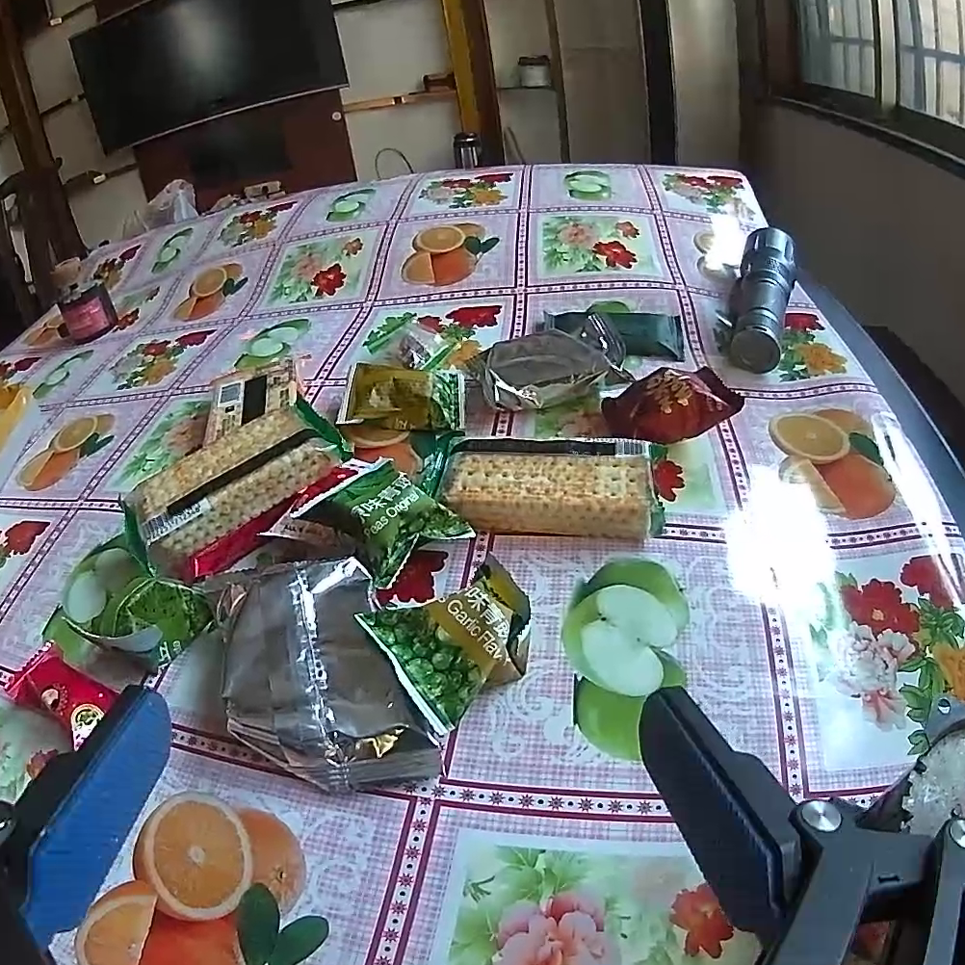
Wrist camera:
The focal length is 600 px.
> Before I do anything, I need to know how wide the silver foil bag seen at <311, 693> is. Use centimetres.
5.7 centimetres
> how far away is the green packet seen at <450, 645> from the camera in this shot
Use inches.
7.3 inches
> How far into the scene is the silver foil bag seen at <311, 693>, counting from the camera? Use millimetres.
184 millimetres
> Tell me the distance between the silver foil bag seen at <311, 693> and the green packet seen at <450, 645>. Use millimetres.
47 millimetres
